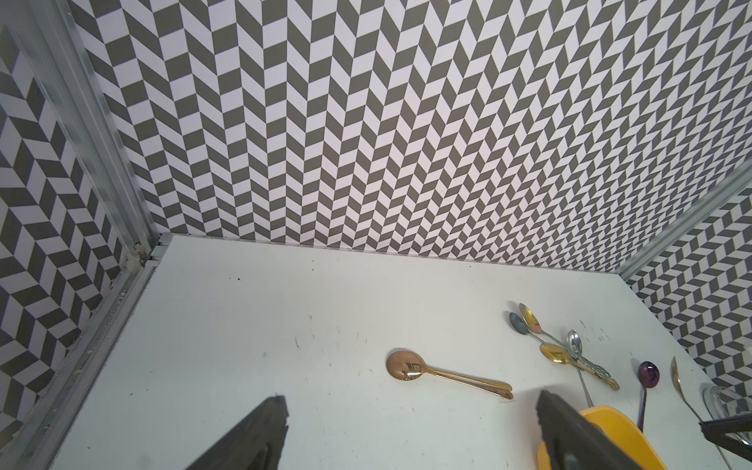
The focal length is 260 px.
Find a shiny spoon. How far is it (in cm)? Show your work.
Pixel: (405, 364)
Edge pixels: (386, 361), (508, 383)
Size in the image = sqrt((508 - 386)^2 + (383 - 361)^2) = 124 px
True size: about 20.6 cm
Distance from the camera = focal length * true size / size in the image = 260 * 20.6 / 124 = 43.2 cm
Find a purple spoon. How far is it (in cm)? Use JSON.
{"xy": [648, 374], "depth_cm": 52.6}
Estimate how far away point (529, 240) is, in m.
0.625
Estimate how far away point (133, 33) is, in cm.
27.9
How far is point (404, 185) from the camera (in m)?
0.464
